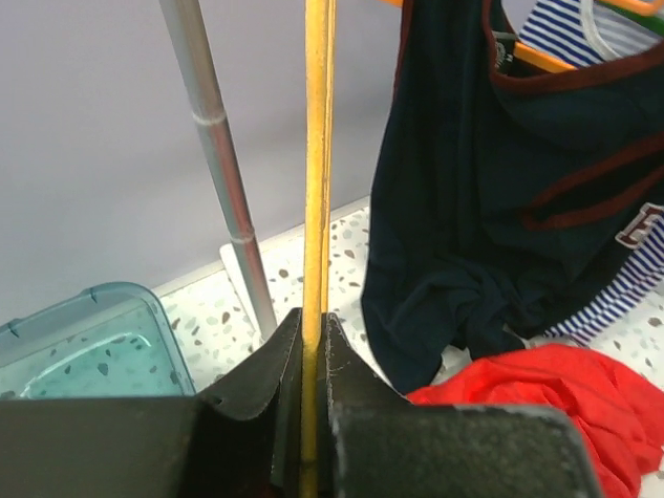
Q1. For the spot at pixel (510, 91) and the spot at pixel (155, 312), whose distance to the camera is larger? Answer in JSON.
A1. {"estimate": "spot at pixel (155, 312)"}

Q2. Which of these two is further from the camera: the spot at pixel (491, 63), the spot at pixel (126, 290)? Answer in JSON.
A2. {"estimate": "spot at pixel (126, 290)"}

Q3. Is the spot at pixel (479, 167) more remote from the camera than the spot at pixel (198, 226)? Answer in JSON.
A3. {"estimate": false}

Q4. What's the 3D distance the spot at pixel (155, 312) to the spot at pixel (511, 147), in centimetres? Answer in JSON.
A4. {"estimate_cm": 47}

